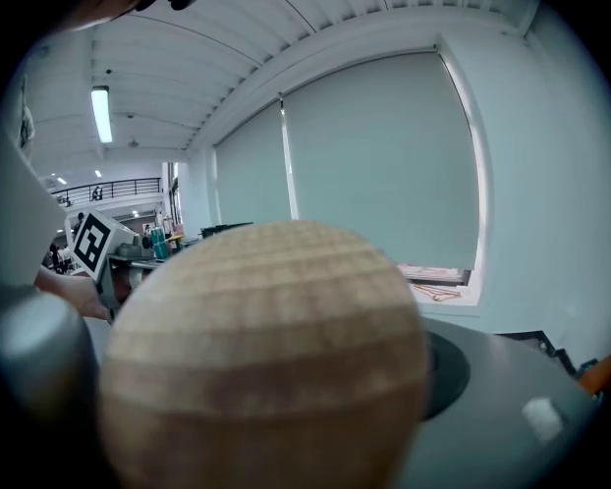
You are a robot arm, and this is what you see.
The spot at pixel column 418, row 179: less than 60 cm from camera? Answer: No
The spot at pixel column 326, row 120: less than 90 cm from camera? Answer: No
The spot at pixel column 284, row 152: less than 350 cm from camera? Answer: Yes
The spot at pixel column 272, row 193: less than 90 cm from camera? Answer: No
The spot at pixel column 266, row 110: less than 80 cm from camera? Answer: No
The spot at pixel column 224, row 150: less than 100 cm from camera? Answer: No
